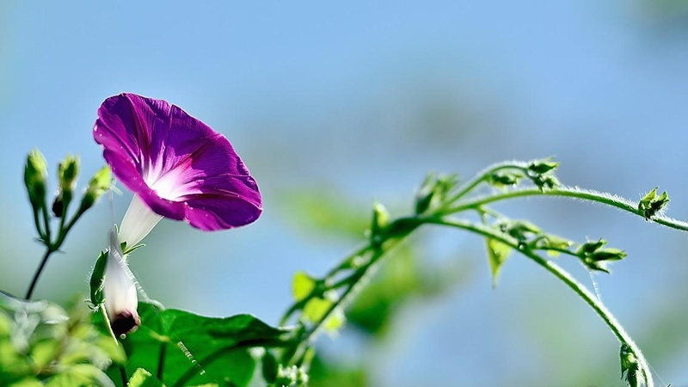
the purple morning glory flower aperture needed - 5.5 centimeters
the purple morning glory flower camera depth - 40.3 centimeters
